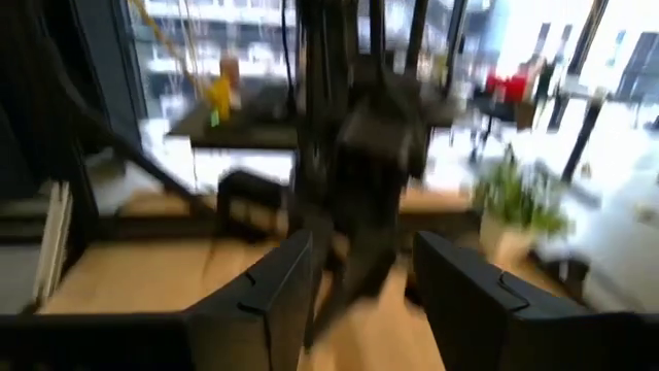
Give me the depth of the spot at x=532, y=120.
Answer: roughly 2.67 m
Need depth of the spot at x=580, y=228 from the camera.
Answer: roughly 2.43 m
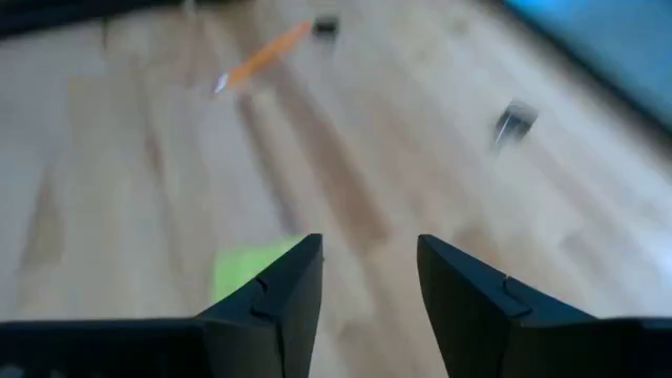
Give me the depth of the spot at x=503, y=138.
Answer: roughly 0.37 m
Need depth of the spot at x=16, y=352 from the camera.
Answer: roughly 0.04 m
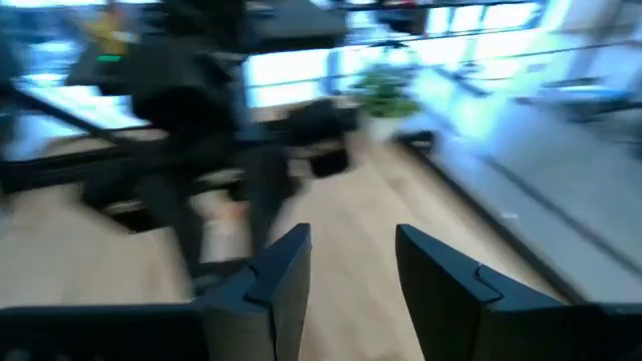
Give me the depth of the spot at x=618, y=277.
Answer: roughly 1.56 m
Need depth of the spot at x=337, y=189 from the camera.
Answer: roughly 0.60 m
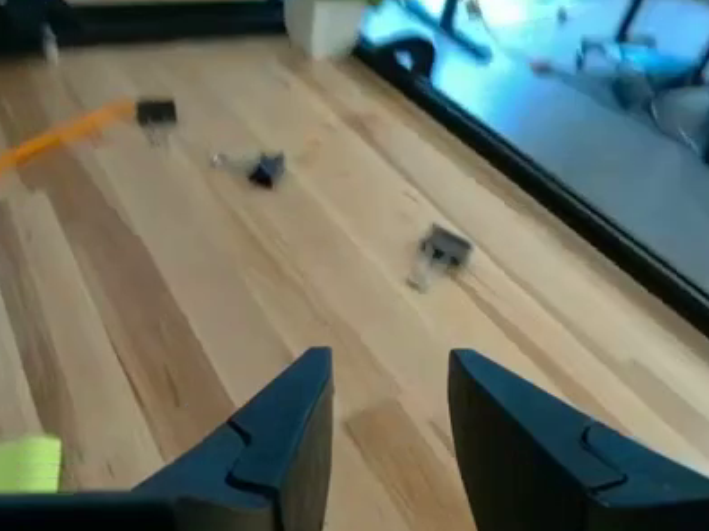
Give me the depth of the spot at x=192, y=330.
Answer: roughly 0.34 m
Need depth of the spot at x=42, y=469 from the camera.
Answer: roughly 0.26 m
